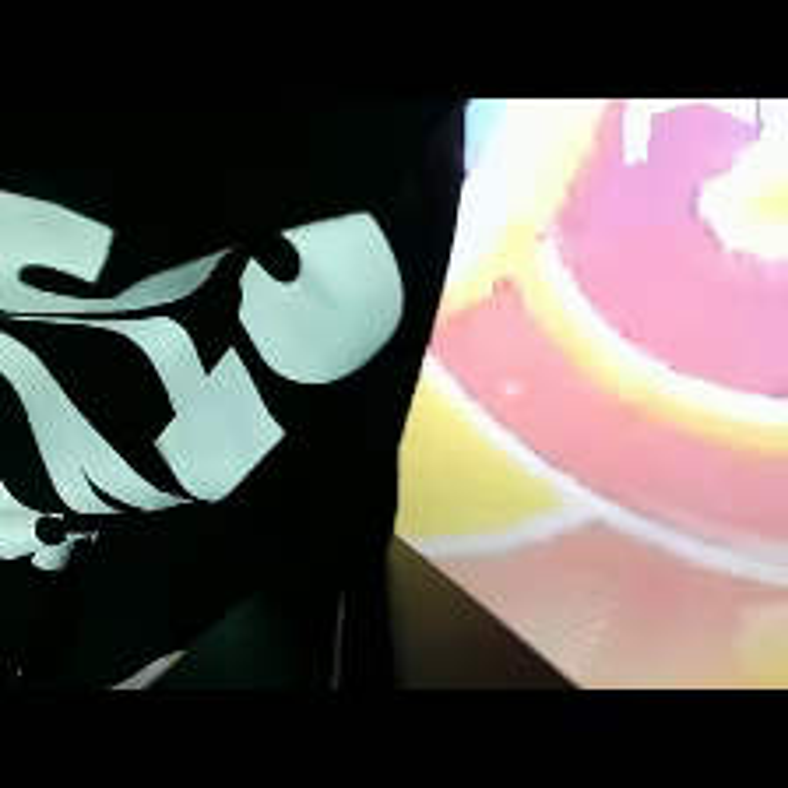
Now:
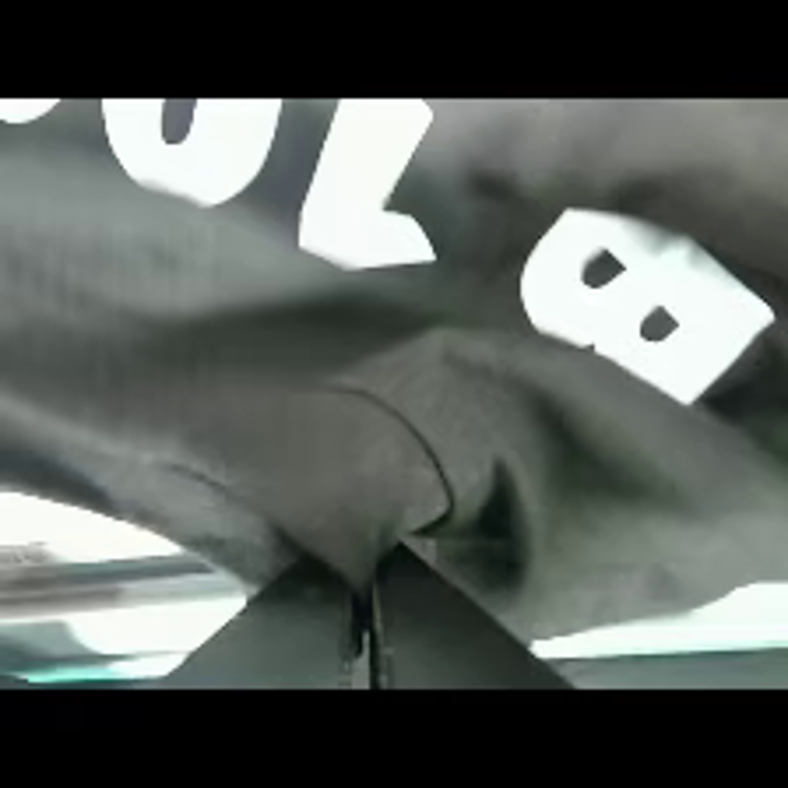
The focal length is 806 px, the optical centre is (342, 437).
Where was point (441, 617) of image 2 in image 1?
on the gripper
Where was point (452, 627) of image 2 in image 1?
on the gripper
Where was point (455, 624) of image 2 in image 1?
on the gripper
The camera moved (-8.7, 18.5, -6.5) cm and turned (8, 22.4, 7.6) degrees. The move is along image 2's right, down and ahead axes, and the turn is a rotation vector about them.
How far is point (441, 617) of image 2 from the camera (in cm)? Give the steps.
Match in image 1: it moves with the camera, so can't triangulate
Estimated depth ≈ 14.7 cm
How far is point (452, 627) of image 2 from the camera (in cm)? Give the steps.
Match in image 1: it moves with the camera, so can't triangulate
Estimated depth ≈ 14.2 cm
